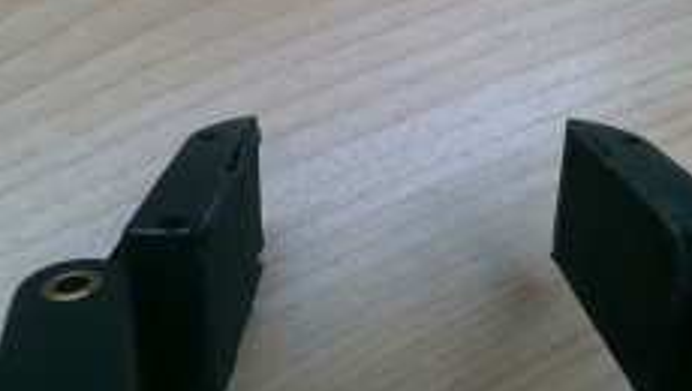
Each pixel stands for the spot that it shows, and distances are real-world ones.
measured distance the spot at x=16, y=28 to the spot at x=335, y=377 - 93mm.
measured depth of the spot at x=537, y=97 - 131mm.
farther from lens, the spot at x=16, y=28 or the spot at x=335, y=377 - The spot at x=16, y=28.
